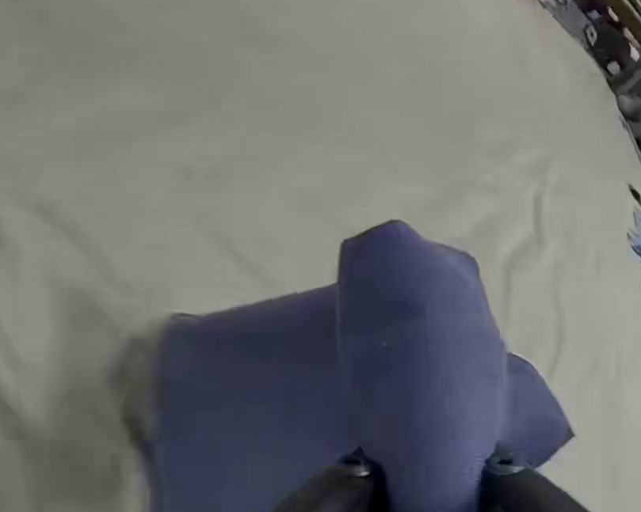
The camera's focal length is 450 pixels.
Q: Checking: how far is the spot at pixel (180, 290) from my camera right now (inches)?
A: The spot at pixel (180, 290) sits about 9.7 in away.
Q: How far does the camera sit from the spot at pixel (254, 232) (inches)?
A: About 11.2 in from the camera.
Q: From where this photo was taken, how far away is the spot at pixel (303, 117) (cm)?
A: The depth is 34.1 cm.
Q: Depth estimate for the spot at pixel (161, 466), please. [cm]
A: It's about 20.2 cm away.
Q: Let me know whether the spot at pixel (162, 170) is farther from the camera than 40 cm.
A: Nope
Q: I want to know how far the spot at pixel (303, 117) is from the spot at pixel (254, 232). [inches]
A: Just about 4.4 in.
